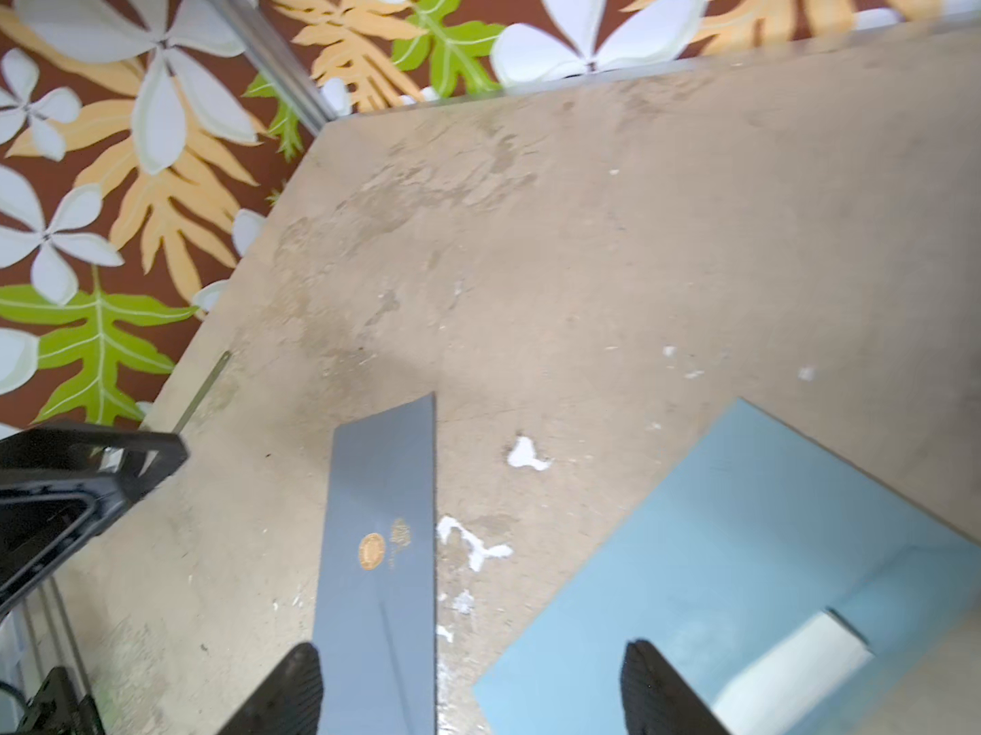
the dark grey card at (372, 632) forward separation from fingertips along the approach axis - 15.8cm
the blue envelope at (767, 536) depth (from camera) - 22.7cm
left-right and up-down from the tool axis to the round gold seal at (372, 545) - left 7.4cm; down 15.6cm
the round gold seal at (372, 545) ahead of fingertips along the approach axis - 20.5cm
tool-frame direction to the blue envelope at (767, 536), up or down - down
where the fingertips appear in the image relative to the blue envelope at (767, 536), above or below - below
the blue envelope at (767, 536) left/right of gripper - right
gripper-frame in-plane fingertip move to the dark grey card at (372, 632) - left 6.8cm; down 18.7cm
